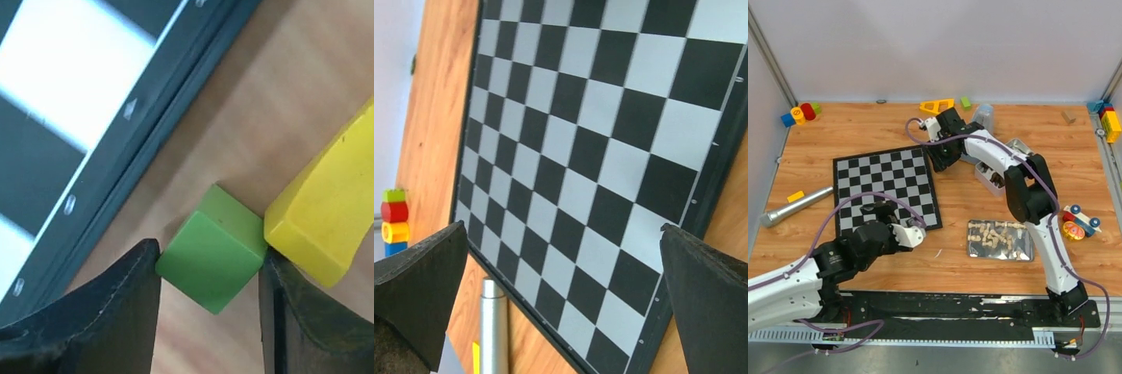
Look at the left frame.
> Can you estimate how wide the green cube at (211,260) actually is? [centimetres] Number only.
2.5
> What depth would a depth sensor at the camera report for the green cube at (211,260)? [centimetres] Number only.
13.0
